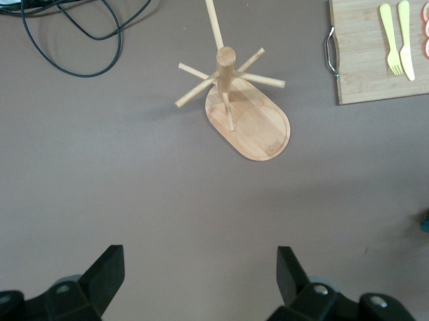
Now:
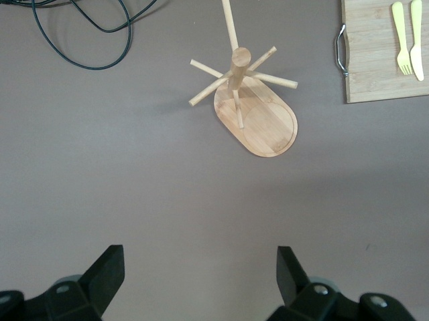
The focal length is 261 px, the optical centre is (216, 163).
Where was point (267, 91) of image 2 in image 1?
[258, 95]
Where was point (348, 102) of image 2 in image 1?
[340, 104]
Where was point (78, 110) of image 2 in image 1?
[69, 117]
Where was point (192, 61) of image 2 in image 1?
[180, 64]
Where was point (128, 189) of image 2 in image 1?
[120, 197]
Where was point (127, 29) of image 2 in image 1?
[116, 36]
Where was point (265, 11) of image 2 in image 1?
[254, 15]
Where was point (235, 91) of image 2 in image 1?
[225, 94]
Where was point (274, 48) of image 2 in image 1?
[262, 49]
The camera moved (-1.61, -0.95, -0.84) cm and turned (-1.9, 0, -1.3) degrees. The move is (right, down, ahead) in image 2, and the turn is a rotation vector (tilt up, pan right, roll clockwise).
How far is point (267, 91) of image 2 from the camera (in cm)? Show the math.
Same point in image 1: (258, 95)
Lens distortion: small
Without the rotation = (258, 95) rotated by (1.9, 0, 1.3) degrees = (260, 87)
Parallax in x = 260 − 267 = -7 px, too small to triangulate
Estimated depth ≈ 60.3 cm
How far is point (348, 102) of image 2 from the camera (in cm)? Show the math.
Same point in image 1: (340, 104)
Lens distortion: small
Without the rotation = (340, 104) rotated by (1.9, 0, 1.3) degrees = (342, 98)
Parallax in x = 342 − 348 = -6 px, too small to triangulate
Estimated depth ≈ 60.4 cm
